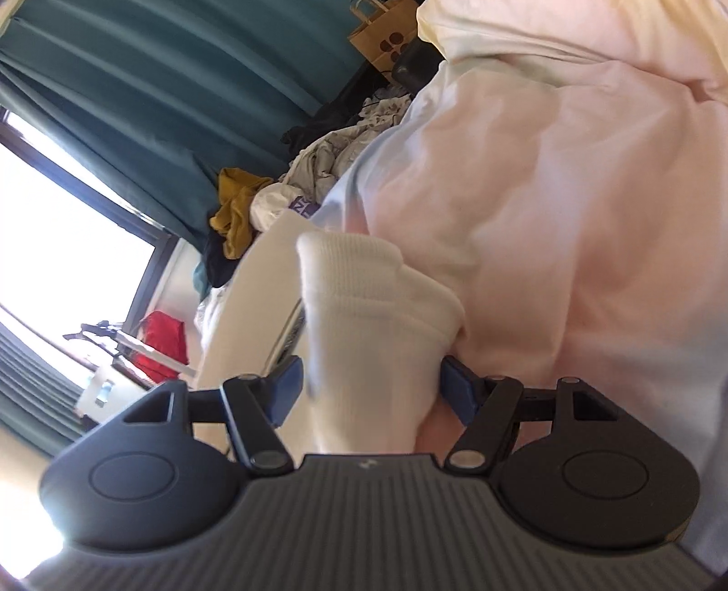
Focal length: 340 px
Verify: the spot at pixel column 531, row 208 has smaller depth from the camera than the spot at pixel column 401, row 198. (Y/N) Y
Estimate depth: the spot at pixel column 122, row 87. Report lengths in mm. Roughly is fine. Reply in plain English. The spot at pixel column 122, row 87 is at a depth of 907 mm.
What's the distance from my viewpoint to the spot at pixel column 114, row 366 (mm)? Roughly is fine. Reply in plain English. The spot at pixel column 114, row 366 appears at a camera distance of 913 mm.
